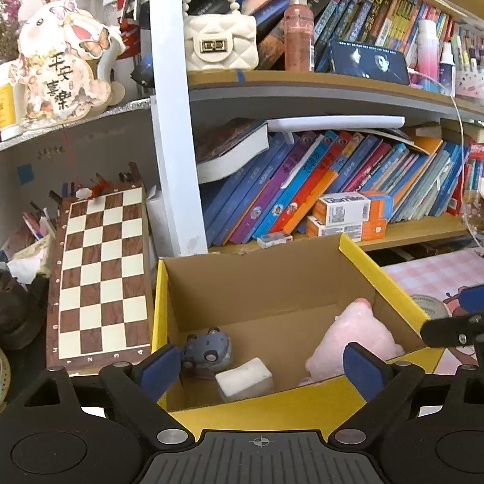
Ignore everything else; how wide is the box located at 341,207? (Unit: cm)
approx. 5.7 cm
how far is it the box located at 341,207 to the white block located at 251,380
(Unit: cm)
approx. 32.8 cm
